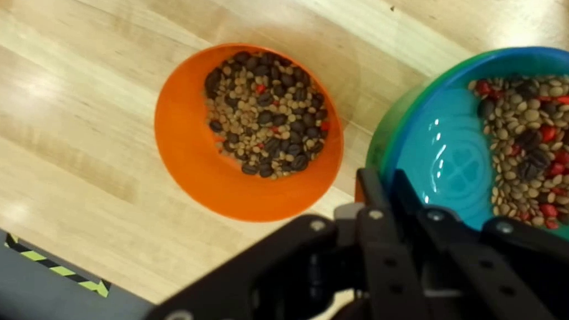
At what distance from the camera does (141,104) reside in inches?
12.15

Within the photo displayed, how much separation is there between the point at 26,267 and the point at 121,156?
5.845 ft

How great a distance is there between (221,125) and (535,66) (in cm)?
19.5

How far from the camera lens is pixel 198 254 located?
0.363m

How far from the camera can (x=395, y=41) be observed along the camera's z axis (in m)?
0.257

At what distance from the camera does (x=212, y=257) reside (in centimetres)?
36.2

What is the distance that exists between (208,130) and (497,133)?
18.8 centimetres

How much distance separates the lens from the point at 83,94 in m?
0.314

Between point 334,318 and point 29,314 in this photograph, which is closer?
point 334,318

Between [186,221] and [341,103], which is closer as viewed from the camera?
[341,103]

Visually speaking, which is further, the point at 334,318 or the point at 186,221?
the point at 186,221

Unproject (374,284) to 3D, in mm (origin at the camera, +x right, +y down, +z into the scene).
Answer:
(20, 27, 87)

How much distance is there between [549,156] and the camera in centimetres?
18.5

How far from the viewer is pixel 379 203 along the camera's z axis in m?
0.135

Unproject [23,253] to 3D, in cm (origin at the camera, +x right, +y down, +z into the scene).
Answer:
(-107.0, 38.5, 175.3)

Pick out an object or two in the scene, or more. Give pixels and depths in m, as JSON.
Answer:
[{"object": "similar mix", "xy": [265, 113], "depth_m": 0.271}, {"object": "green bowl", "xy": [448, 156], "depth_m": 0.201}, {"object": "orange bowl", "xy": [248, 197], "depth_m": 0.289}]

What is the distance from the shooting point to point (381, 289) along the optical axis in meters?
0.086

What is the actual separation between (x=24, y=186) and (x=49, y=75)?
0.355 ft
